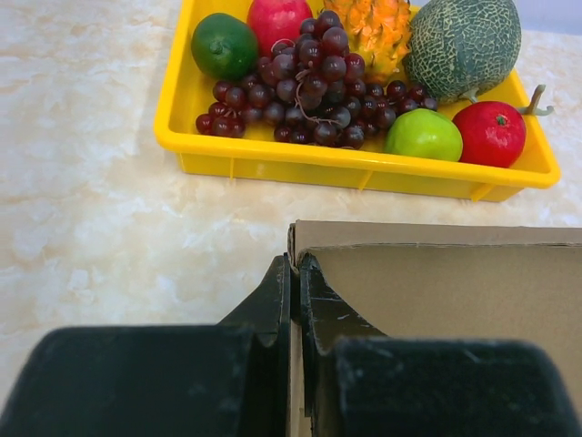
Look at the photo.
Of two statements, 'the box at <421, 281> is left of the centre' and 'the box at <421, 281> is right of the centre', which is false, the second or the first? The first.
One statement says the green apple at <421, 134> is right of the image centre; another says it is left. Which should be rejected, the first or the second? The second.
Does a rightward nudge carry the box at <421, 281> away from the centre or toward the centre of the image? Away from the centre.
